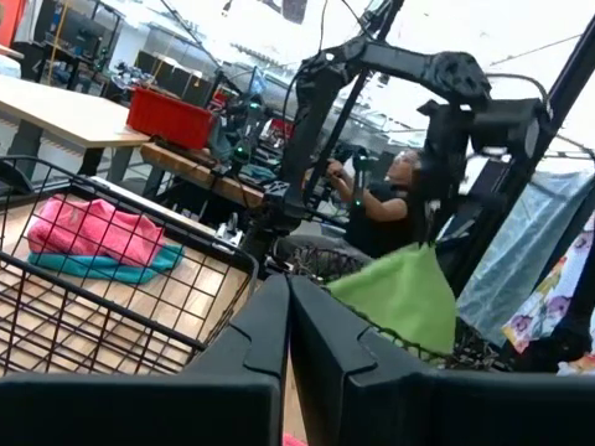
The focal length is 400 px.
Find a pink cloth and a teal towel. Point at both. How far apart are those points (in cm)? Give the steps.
Pink cloth: pixel (71, 229), depth ≈ 52.7 cm
Teal towel: pixel (93, 266), depth ≈ 52.2 cm
Gap in the image plane ≈ 5.8 cm
Depth gap = 52.7 - 52.2 = 0.5 cm
Distance = sqrt(gap in the image plane^2 + depth gap^2) = sqrt(5.8^2 + 0.5^2) = 5.8 cm
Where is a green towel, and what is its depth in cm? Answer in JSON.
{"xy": [384, 280], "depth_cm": 58.4}
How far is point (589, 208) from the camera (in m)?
2.48
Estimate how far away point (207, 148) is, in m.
2.25
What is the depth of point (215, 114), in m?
2.18
